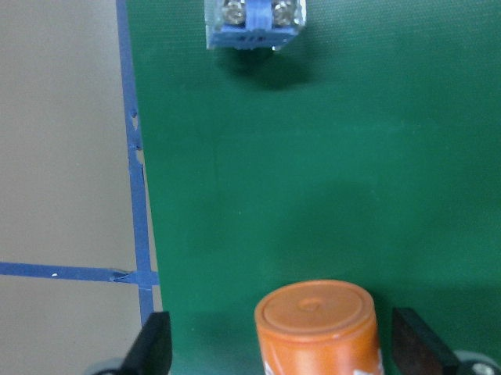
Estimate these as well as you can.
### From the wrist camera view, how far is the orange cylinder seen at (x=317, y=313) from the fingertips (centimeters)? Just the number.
2.4

